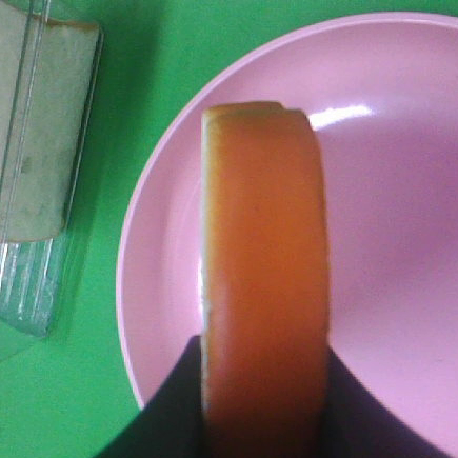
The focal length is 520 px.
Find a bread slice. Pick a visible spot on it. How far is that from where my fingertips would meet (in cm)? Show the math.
Where the fingertips would meet: at (244, 370), depth ≈ 12.0 cm
Bread slice: at (263, 215), depth ≈ 7.6 cm
Forward = object depth − fingertip depth = 7.6 − 12.0 = -4.4 cm
Right of the fingertips ≈ 0.3 cm
Down from the fingertips ≈ -3.4 cm
Distance = √(forward² + right² + down²) = √((-4.4)² + 0.3² + (-3.4)²) = 5.6 cm
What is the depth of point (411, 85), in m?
0.19
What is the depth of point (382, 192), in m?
0.20
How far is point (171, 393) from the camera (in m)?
0.09
